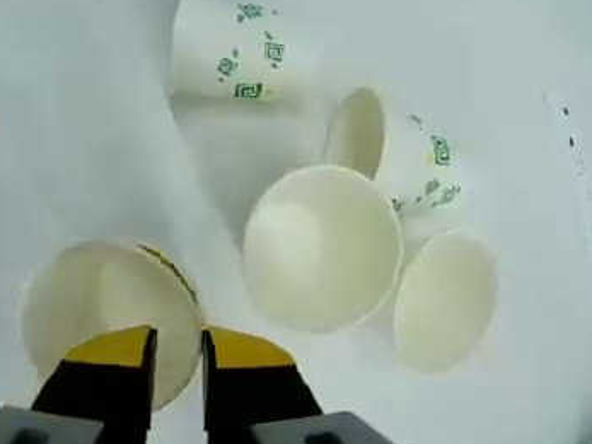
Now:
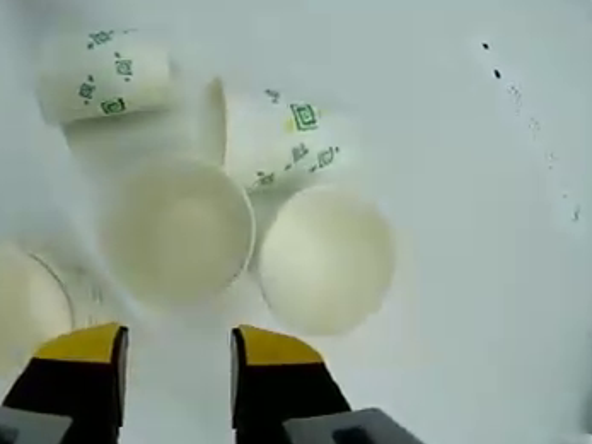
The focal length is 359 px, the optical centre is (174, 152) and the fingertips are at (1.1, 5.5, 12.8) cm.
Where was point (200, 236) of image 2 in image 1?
[345, 259]
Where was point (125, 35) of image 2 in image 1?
[273, 15]
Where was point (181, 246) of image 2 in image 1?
[326, 268]
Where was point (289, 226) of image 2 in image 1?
[424, 263]
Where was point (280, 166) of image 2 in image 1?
[413, 197]
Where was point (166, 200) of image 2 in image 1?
[314, 214]
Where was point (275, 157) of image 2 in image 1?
[413, 188]
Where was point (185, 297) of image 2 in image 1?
[319, 322]
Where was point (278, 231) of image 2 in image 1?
[416, 268]
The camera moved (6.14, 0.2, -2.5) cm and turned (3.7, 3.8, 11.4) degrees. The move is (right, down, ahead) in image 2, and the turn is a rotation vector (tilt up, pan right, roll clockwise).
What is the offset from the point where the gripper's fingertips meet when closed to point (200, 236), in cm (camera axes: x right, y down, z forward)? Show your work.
Same point in image 1: (345, 259)
Lens distortion: too large to triangulate
Depth by eye: about 16.5 cm
Right of the camera = (x - centre x) * depth / focal length = (200 - 174) * 16.5 / 359 = 1.2 cm
Down from the camera = (y - centre y) * depth / focal length = (236 - 152) * 16.5 / 359 = 3.9 cm
Offset = (right, down, depth) - fingertips = (1.2, 3.9, 16.5) - (1.1, 5.5, 12.8) = (0.1, -1.6, 3.7) cm
Between the fingers? no
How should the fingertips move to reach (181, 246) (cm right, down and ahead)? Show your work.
Same point in image 1: (326, 268)
Lens distortion: too large to triangulate
Depth by eye: about 16.5 cm
Right of the camera = (x - centre x) * depth / focal length = (181 - 174) * 16.5 / 359 = 0.3 cm
Down from the camera = (y - centre y) * depth / focal length = (246 - 152) * 16.5 / 359 = 4.3 cm
Offset = (right, down, depth) - fingertips = (0.3, 4.3, 16.5) - (1.1, 5.5, 12.8) = (-0.8, -1.2, 3.7) cm
Between the fingers? no
